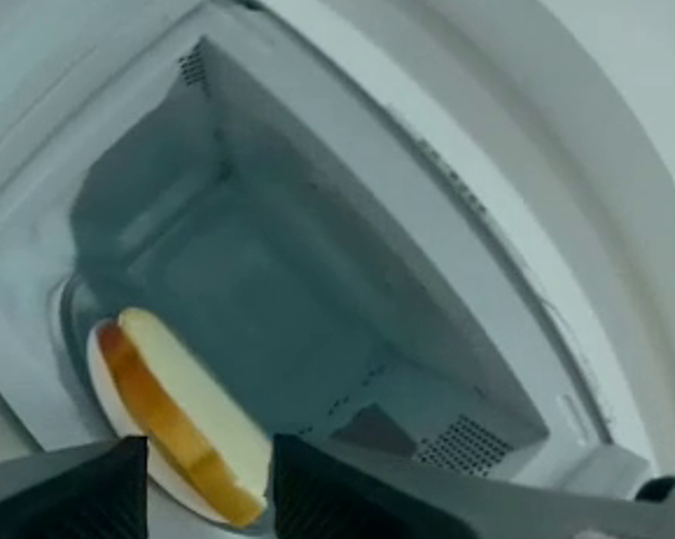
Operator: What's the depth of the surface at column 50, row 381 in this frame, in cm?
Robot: 13.0cm.
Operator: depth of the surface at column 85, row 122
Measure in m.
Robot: 0.137m.
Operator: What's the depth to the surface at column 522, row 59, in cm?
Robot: 55.8cm.
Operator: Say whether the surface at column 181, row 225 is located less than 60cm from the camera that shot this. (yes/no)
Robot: Yes.
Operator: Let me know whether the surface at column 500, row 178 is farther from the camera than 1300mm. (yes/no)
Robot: No.
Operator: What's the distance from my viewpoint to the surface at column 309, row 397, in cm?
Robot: 42.2cm.
